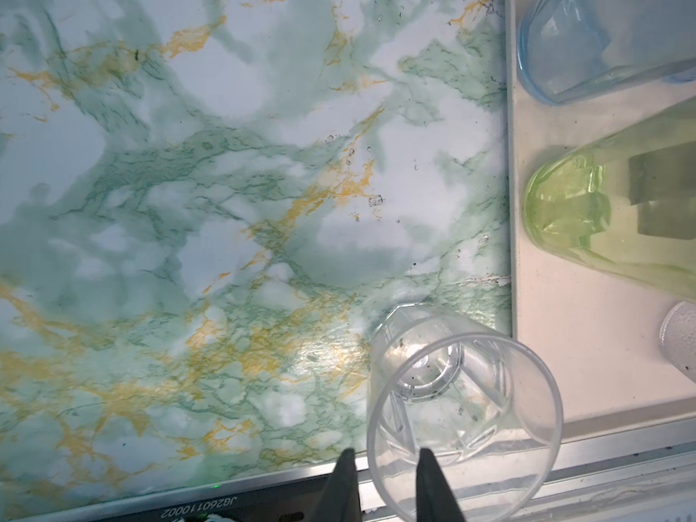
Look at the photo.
Is the green tumbler seen at x=695, y=205 to the left or right of the gripper in the image?
(1) right (2) left
(1) right
Is a 8.6 centimeters forward movement of the gripper going to overshoot the green tumbler seen at x=695, y=205 with the fingertips?
(1) No (2) Yes
(2) Yes
